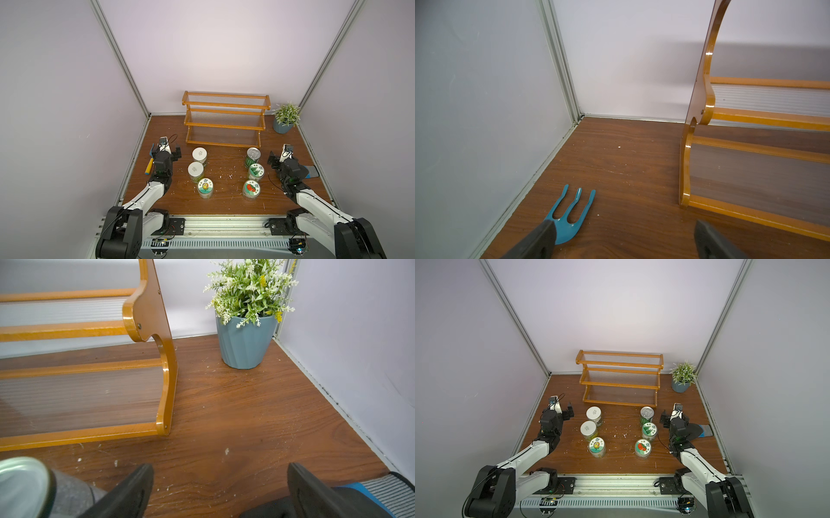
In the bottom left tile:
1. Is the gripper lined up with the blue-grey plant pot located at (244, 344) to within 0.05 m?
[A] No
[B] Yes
[A]
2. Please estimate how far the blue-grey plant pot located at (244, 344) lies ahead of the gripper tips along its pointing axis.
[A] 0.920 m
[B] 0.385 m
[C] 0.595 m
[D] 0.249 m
[D]
